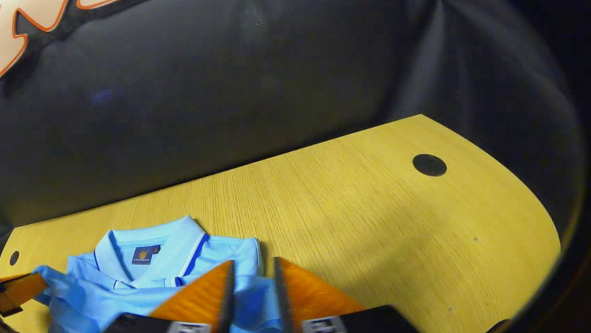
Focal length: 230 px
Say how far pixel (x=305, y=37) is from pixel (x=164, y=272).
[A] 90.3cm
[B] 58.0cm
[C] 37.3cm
[C]
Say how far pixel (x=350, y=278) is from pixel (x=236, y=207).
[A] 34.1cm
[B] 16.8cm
[B]
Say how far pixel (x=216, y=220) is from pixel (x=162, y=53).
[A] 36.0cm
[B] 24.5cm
[B]
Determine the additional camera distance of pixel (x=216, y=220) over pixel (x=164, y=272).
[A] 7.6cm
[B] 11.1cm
[A]
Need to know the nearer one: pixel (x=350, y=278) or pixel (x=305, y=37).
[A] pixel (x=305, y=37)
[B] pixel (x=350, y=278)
[B]
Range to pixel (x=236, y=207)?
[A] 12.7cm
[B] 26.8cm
[B]
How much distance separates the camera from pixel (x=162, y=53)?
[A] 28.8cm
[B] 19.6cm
[B]
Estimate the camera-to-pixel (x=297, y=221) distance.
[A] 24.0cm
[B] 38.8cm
[A]
